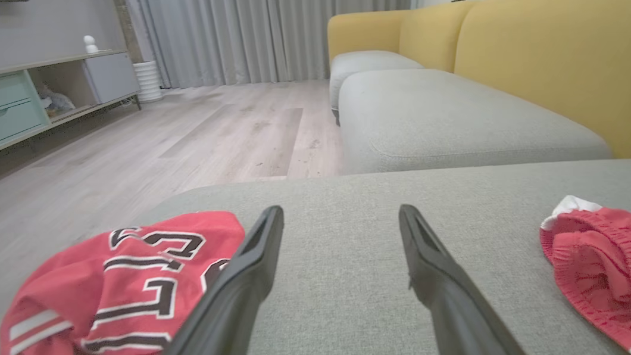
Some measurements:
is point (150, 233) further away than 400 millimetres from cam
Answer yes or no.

no

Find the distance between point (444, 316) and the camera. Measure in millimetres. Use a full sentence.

Along the camera's viewing axis, point (444, 316) is 65 millimetres out.

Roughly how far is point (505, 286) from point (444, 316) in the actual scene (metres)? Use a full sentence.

Measured point to point, point (505, 286) and point (444, 316) are 0.206 metres apart.

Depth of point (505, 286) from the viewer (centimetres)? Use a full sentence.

Point (505, 286) lies at roughly 22.0 centimetres from the camera.

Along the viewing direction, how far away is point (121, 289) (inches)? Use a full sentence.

The estimated depth of point (121, 289) from the camera is 7.4 inches.

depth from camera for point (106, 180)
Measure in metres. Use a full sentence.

The distance between the lens and point (106, 180) is 1.436 metres.

